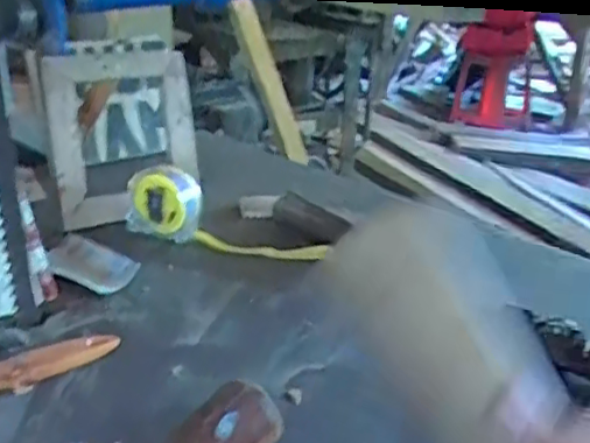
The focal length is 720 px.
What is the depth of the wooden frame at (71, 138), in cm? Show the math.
Edge pixels: (91, 41), (118, 221)
Real size ≈ 17.6 cm
Apparent size = sqrt((118 - 91)^2 + (221 - 41)^2) = 182 px
Distance = focal length * real size / apparent size = 720 * 17.6 / 182 = 69.6 cm
